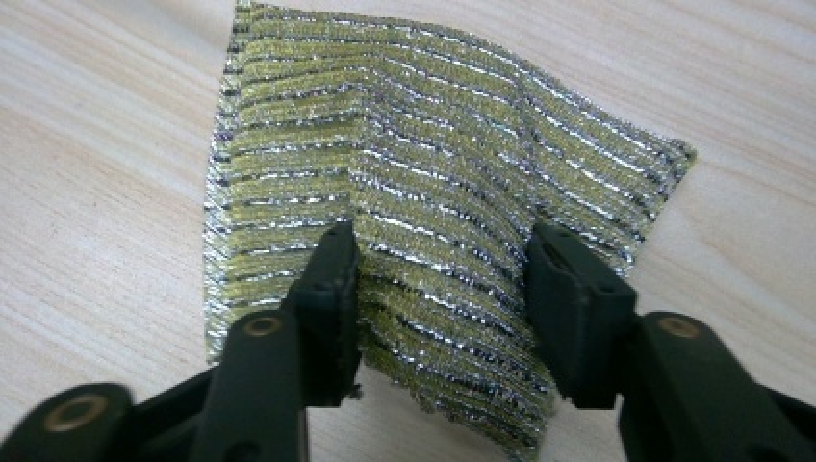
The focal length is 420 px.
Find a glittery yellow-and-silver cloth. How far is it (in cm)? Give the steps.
Pixel: (395, 129)
Opposite edges: (373, 364), (479, 38)
Span in the image = √((479 − 373)² + (364 − 38)²) = 343 px
Physical span ≈ 7.7 cm
Distance = focal length × physical span / span in the image = 420 × 7.7 / 343 = 9.4 cm
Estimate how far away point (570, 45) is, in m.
0.121
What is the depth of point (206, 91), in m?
0.123
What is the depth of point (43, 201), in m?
0.122
